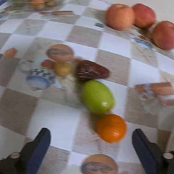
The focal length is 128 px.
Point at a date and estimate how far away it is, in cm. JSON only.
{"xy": [92, 71], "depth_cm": 18.3}
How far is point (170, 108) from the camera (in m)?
0.21
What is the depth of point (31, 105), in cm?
17.5
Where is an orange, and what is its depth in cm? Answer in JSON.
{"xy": [111, 128], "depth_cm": 15.0}
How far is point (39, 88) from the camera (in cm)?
18.9
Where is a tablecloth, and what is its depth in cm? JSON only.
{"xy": [8, 98], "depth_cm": 17.3}
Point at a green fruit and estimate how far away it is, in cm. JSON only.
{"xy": [97, 97], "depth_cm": 16.2}
